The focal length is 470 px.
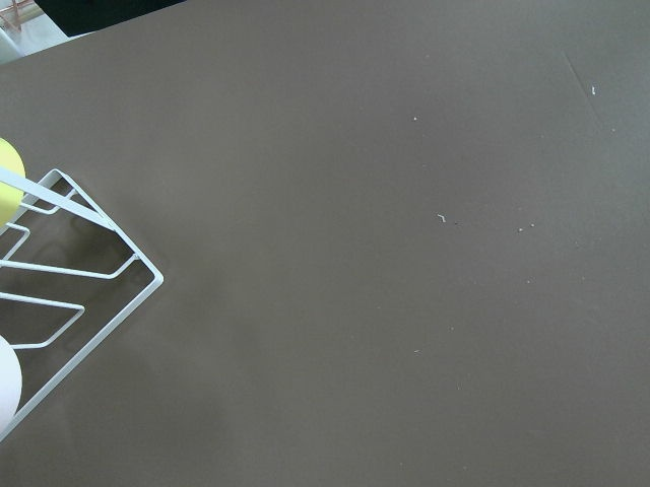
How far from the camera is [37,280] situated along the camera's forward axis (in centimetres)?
39.2

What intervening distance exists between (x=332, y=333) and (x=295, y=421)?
2.83 inches

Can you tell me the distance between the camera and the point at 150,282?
14.79 inches

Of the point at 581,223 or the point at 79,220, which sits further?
the point at 79,220

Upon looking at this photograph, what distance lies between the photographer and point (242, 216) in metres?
0.391

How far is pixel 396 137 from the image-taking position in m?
0.394

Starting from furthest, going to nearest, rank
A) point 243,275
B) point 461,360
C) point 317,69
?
1. point 317,69
2. point 243,275
3. point 461,360

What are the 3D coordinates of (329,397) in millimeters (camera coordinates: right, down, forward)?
(3, 115, 360)

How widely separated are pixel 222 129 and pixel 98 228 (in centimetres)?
13.4

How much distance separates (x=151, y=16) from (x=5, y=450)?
0.389 meters

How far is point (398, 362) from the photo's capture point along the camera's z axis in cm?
36.1

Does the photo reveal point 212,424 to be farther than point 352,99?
No

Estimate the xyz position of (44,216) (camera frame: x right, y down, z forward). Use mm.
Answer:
(-239, -25, 401)

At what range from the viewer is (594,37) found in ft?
1.303

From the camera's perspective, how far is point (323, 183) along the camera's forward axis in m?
0.391

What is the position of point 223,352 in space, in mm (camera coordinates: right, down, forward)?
(-80, 84, 372)

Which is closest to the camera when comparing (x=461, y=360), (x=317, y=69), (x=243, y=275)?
(x=461, y=360)

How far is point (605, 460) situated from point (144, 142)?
0.439 m

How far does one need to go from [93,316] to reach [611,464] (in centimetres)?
40.9

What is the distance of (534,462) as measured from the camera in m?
0.341

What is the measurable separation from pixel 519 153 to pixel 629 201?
0.091 meters

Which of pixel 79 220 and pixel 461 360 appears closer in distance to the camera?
pixel 461 360

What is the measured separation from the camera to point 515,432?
346mm
